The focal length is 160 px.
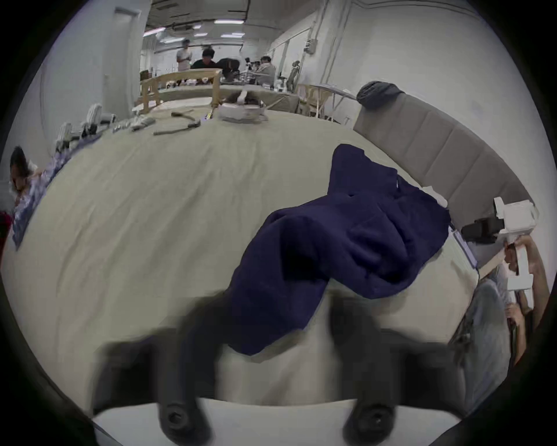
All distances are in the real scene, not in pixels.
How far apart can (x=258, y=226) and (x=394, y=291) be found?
0.192 m

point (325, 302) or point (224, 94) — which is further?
point (224, 94)

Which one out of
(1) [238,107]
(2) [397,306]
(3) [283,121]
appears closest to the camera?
(2) [397,306]

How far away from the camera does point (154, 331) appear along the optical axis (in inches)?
4.61

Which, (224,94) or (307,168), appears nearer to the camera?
(307,168)

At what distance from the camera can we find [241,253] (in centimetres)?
20.6

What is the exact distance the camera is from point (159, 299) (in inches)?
5.60

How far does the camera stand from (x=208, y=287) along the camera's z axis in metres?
0.169

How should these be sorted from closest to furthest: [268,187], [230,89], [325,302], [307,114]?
[325,302] < [268,187] < [230,89] < [307,114]

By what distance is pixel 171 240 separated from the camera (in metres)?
0.193

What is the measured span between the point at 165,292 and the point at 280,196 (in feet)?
0.770

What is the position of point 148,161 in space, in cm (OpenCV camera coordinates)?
(-31.4, -15.0, 29.9)

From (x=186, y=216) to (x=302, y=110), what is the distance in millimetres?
2488

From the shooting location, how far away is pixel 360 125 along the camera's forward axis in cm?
88.5

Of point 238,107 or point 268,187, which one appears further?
point 238,107

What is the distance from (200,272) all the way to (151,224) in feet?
0.378

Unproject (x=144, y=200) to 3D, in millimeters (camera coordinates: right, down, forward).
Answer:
(-232, -40, 224)

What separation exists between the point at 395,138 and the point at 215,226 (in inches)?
37.43

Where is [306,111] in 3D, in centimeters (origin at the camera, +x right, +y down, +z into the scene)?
(41.3, -163.6, 203.5)

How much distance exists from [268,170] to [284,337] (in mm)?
311

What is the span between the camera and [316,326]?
116 mm

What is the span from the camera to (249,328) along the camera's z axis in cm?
9.3

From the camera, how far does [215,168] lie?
1.027 ft
